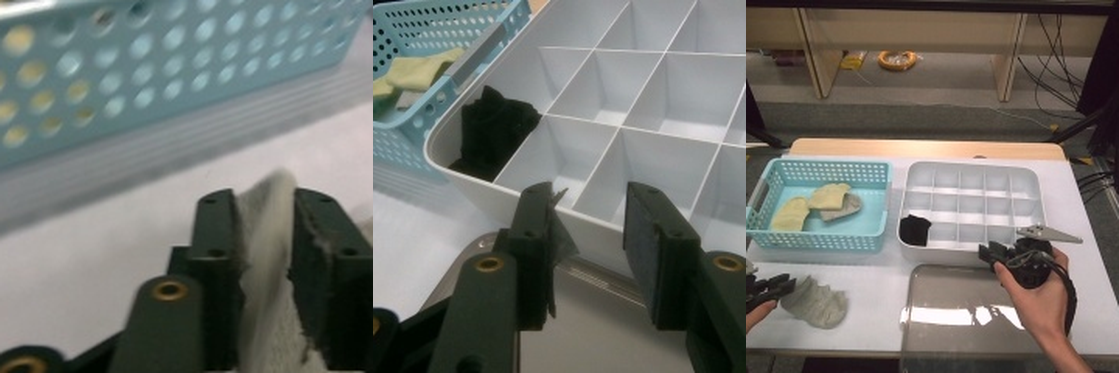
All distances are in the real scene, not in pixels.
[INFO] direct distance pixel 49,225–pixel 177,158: 6.8 centimetres.
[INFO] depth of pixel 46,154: 20.8 centimetres.
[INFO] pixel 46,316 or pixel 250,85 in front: Pixel 46,316.
